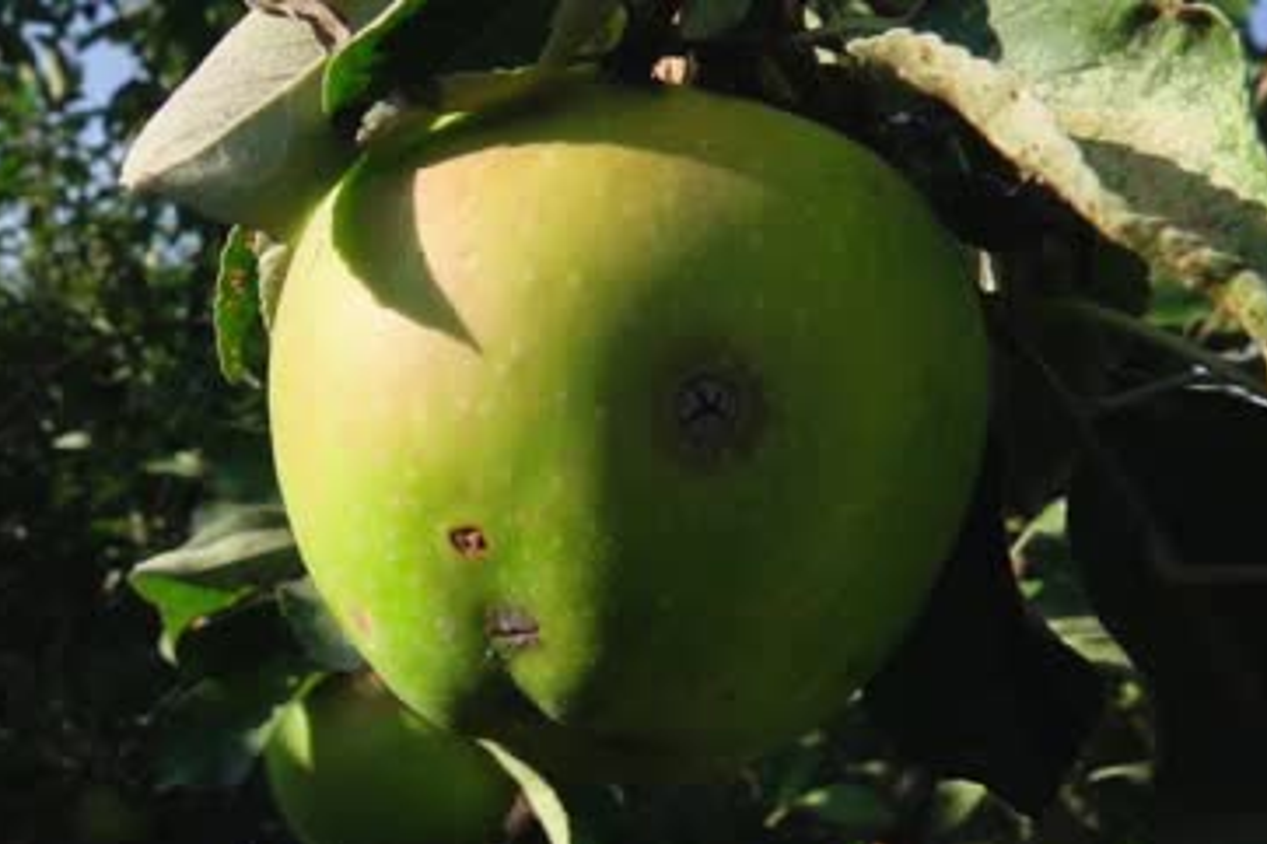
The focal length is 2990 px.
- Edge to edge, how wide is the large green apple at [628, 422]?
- Close to 7.7 cm.
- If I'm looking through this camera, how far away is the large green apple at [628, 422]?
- 32.2 cm from the camera.
